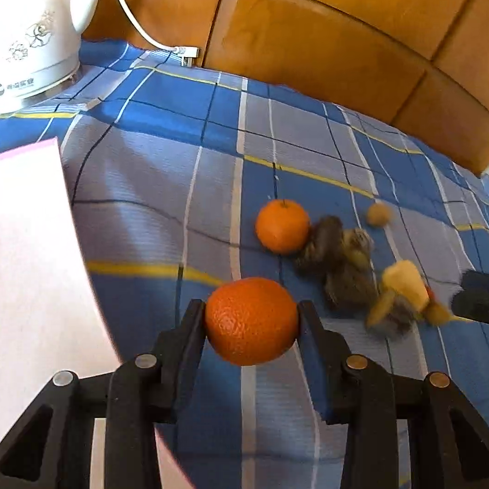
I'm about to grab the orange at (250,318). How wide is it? roughly 3.5 centimeters
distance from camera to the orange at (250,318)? roughly 9.9 centimeters
